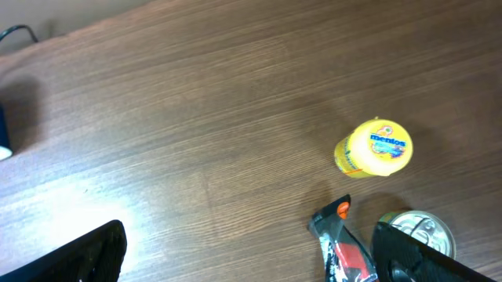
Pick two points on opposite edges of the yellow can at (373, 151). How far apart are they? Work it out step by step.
Physical span ~ 5.5 cm
Edge pixels: (360, 125), (386, 175)
Span in pixels = sqrt((386 - 360)**2 + (175 - 125)**2) = 56 px
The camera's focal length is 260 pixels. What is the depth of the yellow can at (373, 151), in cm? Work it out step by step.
Distance = focal length * physical span / span in pixels = 260 * 5.5 / 56 = 25.5 cm
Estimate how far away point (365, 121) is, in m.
0.347
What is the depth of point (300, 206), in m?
0.332
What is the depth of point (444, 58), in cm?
35.7
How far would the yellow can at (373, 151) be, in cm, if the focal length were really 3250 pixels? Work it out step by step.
Distance = focal length * physical span / span in pixels = 3250 * 5.5 / 56 = 319.2 cm
